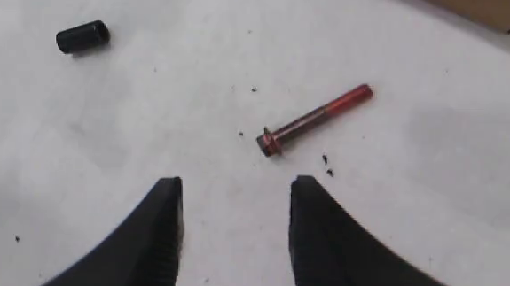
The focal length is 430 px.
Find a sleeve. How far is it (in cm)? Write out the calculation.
Location: (83, 38)
Edges: (57, 46), (108, 30)
Span in the image = √((108 − 57)² + (46 − 30)²) = 53 px
True span ≈ 3.8 cm
Distance from the camera = focal length × true span / span in the image = 430 × 3.8 / 53 = 30.8 cm
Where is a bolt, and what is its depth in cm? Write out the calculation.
Location: (310, 119)
Edges: (260, 148), (365, 84)
Span in the image = √((365 − 260)² + (148 − 84)²) = 123 px
True span ≈ 7.5 cm
Distance from the camera = focal length × true span / span in the image = 430 × 7.5 / 123 = 26.2 cm
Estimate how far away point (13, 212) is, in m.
0.323
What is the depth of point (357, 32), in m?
0.277
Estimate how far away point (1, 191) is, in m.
0.330
